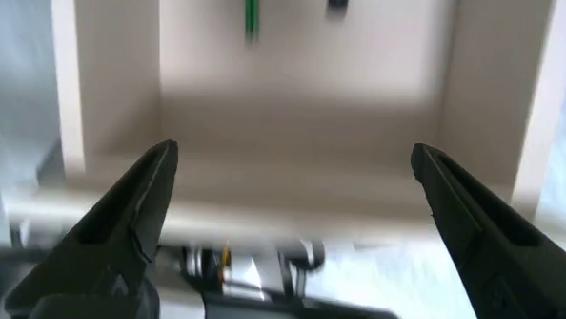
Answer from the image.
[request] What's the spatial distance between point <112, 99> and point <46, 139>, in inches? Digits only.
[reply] 26.4
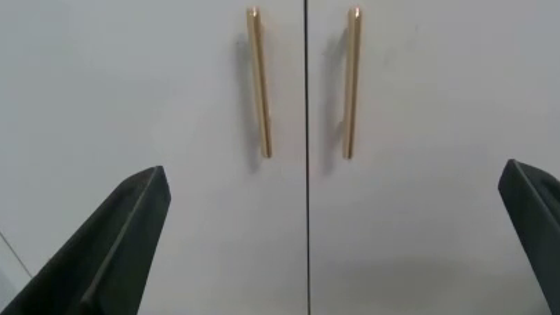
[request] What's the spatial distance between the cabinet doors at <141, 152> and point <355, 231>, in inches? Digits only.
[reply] 9.8
